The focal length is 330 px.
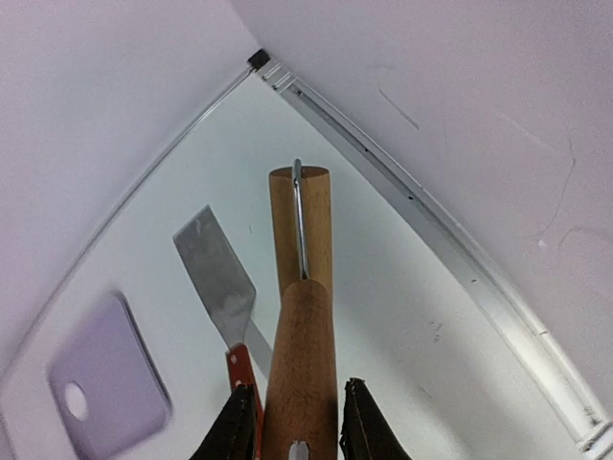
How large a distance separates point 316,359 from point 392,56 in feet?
0.605

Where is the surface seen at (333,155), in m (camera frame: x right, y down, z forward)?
(0.040, -0.087, 0.374)

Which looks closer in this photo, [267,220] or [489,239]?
[489,239]

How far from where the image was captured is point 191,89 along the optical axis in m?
0.427

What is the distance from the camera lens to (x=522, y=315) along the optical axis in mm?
269

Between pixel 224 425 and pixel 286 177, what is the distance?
0.372 feet

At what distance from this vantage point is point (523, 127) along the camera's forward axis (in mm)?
125

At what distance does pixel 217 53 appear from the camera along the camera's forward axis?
404 mm

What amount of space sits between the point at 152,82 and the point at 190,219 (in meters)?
0.195

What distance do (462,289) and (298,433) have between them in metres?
0.273

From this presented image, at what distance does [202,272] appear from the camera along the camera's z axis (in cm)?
39.7

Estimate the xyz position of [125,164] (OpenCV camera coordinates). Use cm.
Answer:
(-26.8, -10.2, 45.5)

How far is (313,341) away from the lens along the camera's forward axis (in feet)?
0.334

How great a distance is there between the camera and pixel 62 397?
0.454 metres

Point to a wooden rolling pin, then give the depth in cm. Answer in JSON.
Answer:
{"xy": [301, 355], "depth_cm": 9.6}

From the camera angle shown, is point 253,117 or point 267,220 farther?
point 253,117

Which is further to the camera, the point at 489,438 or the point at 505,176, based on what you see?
the point at 489,438

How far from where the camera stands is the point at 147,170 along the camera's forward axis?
0.480 meters
